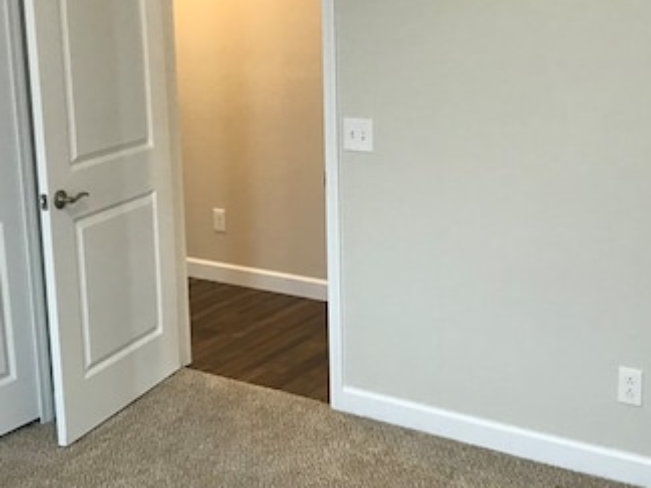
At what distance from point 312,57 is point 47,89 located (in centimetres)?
173

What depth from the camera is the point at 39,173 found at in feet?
10.0

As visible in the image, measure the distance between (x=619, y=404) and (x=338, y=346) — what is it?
1.01 m

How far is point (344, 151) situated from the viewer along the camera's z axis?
3296 mm

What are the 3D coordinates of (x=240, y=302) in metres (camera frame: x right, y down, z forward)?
(-0.43, 0.29, 4.82)

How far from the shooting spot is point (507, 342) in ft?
10.4

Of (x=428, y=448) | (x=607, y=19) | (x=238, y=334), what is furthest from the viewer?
(x=238, y=334)

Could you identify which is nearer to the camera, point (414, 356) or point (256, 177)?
point (414, 356)

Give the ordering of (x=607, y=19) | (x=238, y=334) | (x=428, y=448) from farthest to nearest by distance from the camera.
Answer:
1. (x=238, y=334)
2. (x=428, y=448)
3. (x=607, y=19)

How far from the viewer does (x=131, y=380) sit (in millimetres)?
3598

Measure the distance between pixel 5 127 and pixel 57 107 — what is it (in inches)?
9.5

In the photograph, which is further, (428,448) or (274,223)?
(274,223)

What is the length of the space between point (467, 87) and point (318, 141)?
1648 mm

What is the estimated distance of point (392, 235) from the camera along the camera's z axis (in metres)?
3.29

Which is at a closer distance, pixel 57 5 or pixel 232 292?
pixel 57 5

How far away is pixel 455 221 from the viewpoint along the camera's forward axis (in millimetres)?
3143

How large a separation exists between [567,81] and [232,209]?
2.49m

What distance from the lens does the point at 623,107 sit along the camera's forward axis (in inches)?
108

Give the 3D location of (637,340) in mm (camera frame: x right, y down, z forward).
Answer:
(940, 288, 2916)

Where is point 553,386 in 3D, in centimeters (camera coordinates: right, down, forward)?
(73, 45, 311)

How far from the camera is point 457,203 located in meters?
3.12

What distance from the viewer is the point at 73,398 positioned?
10.8 feet

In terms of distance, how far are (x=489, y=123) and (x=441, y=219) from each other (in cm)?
37
